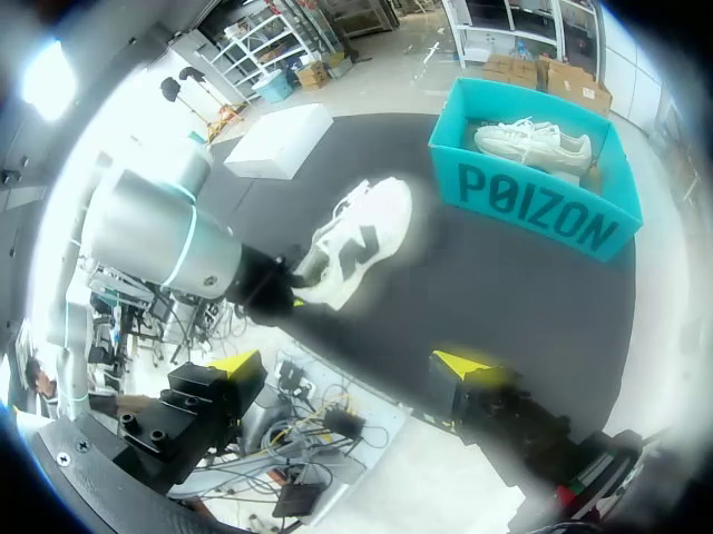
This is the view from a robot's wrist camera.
Along the viewing direction, how far away is the white box at (279, 138)? That's 650 mm.
the depth at the black table at (446, 278)? I'd say 402 mm.
Find the distance between the white shoe at (350, 239) and the camera. 375 mm, roughly.
Is the separation between point (372, 397) and the camera under 2000 mm? (Y/N) Y
please estimate depth for point (417, 330) Maybe 393 mm.
Work out how far the black table at (446, 278) is from the white shoe at (350, 239). Best guess: 188 mm.
At what distance from the camera does point (431, 454) appear? 832 mm.
Estimate the distance that separates the white box at (279, 138) and point (372, 397). Around 1124 mm.
